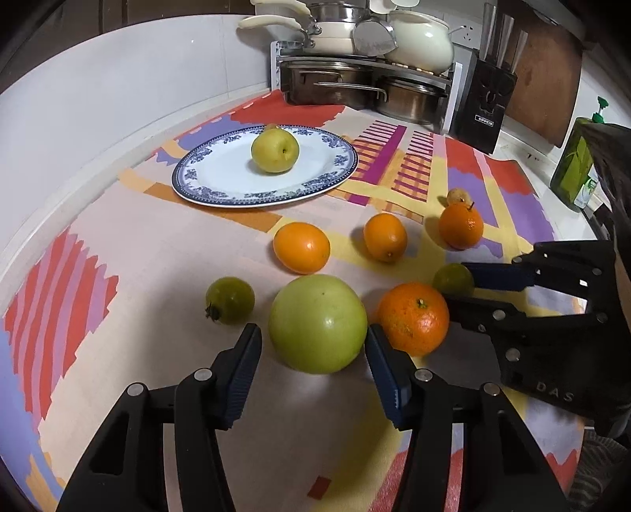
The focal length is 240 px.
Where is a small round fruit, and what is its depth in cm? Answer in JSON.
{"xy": [301, 246], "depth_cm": 14.6}
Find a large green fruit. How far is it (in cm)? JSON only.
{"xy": [318, 322], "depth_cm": 9.3}
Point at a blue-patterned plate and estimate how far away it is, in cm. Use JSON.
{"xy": [217, 173], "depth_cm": 24.8}
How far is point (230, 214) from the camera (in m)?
0.20
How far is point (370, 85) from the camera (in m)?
0.43
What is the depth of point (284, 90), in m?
0.47
